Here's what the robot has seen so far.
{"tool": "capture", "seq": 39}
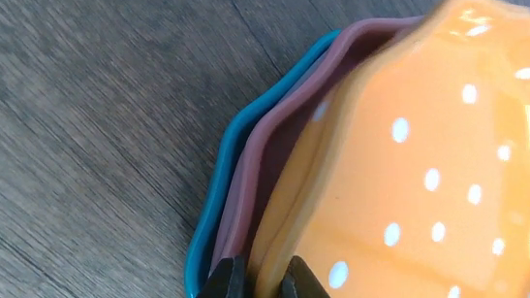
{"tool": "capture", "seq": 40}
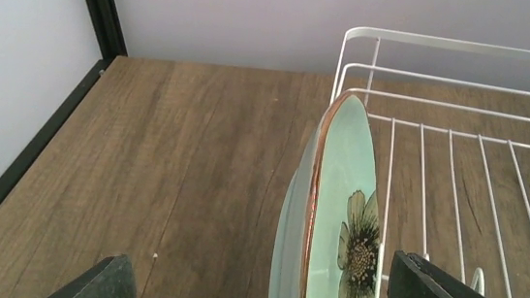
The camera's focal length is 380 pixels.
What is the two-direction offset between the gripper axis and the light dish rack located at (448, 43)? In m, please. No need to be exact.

Right: 0.18 m and up: 0.01 m

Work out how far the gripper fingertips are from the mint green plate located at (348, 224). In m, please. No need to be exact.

About 0.16 m

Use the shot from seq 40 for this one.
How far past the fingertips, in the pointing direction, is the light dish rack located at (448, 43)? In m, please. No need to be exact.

About 0.29 m

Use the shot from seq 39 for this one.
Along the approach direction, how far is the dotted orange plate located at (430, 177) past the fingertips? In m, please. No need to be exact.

About 0.04 m

